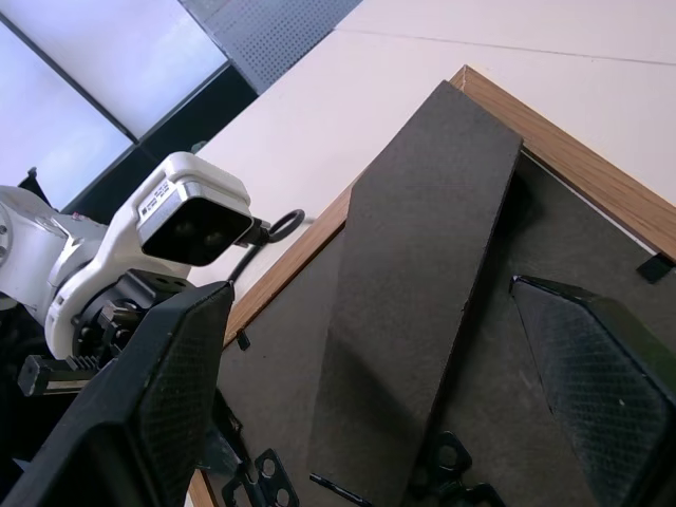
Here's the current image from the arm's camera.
Q1. nearer the camera? pixel (157, 335) or the dark flat easel leg at (412, 297)
A1. pixel (157, 335)

Q2. nearer the camera? pixel (208, 184) or pixel (606, 379)
A2. pixel (606, 379)

Q3. nearer the camera? pixel (39, 255) or pixel (198, 391)
A3. pixel (198, 391)

Q4. Please tell me the depth of pixel (603, 490) as seen from the camera.
A4. approx. 0.067 m

Q5. What distance separates pixel (208, 184) from the dark flat easel leg at (412, 297)?
A5. approx. 0.104 m

Q6. How far away from the viewer does pixel (657, 353) sit?
A6. approx. 0.064 m

